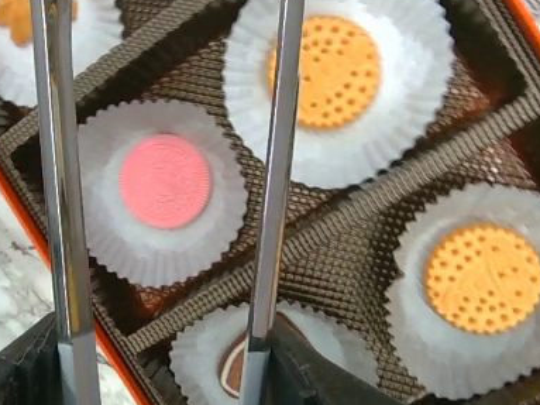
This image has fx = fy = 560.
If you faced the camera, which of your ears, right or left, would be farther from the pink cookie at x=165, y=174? left
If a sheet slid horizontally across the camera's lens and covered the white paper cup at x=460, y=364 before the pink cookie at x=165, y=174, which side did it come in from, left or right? right
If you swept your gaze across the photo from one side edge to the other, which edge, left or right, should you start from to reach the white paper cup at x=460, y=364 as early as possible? right
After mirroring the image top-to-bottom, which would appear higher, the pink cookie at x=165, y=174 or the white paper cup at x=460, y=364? the white paper cup
